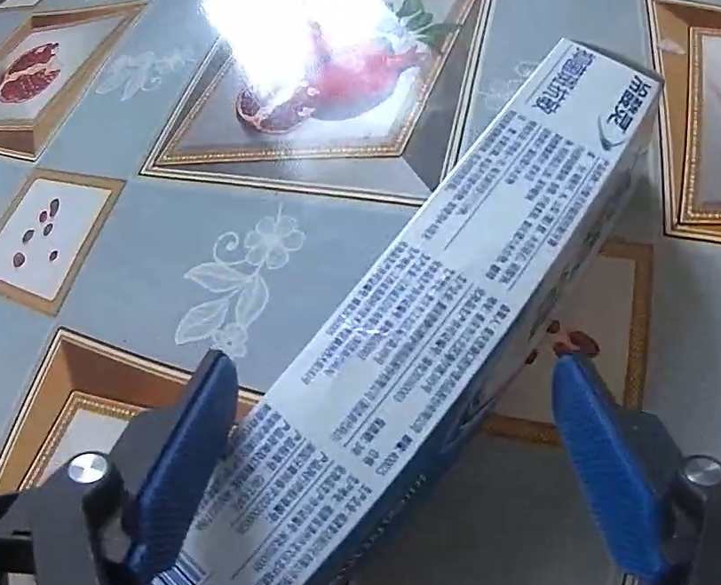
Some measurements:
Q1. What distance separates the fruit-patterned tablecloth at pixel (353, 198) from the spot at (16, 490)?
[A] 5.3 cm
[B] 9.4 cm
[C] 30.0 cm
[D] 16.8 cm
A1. D

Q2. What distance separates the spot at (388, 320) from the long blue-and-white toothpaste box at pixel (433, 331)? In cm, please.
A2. 1.0 cm

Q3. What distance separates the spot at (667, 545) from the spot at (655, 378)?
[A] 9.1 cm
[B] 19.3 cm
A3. A

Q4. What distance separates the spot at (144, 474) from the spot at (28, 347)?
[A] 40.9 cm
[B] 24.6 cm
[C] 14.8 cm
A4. C

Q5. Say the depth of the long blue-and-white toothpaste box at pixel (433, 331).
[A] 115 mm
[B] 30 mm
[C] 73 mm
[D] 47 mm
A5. A

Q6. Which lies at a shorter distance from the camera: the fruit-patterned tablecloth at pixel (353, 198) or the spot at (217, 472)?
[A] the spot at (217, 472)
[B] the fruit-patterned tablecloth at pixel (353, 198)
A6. A

